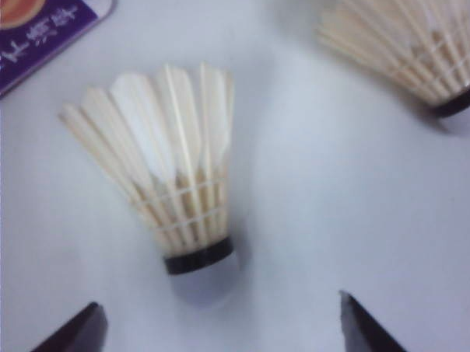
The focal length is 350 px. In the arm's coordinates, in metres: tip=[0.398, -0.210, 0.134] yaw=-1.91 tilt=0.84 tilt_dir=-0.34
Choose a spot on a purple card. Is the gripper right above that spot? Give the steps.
Purple card: at (47, 26)
Where the gripper would land: (230, 302)
Gap right in the image ≈ -0.094 m
Gap up in the image ≈ 0.123 m
Image right, in the arm's axes = (cos(yaw), sin(yaw)) = (cos(-1.91), sin(-1.91)) = (-0.333, -0.943)
Image up, in the arm's axes = (-sin(yaw), cos(yaw)) = (0.943, -0.333)
Move = gap right · image right + gap up · image up = -0.094 · (-0.333, -0.943) + 0.123 · (0.943, -0.333) = (0.147, 0.048) m
Goal = tip + move = (0.398, -0.210) + (0.147, 0.048) = (0.545, -0.162) m
Distance to move = √(0.147² + 0.048²) = 0.155 m
Lined up (within 0.02 m)? 0.155 ≥ 0.02, so no
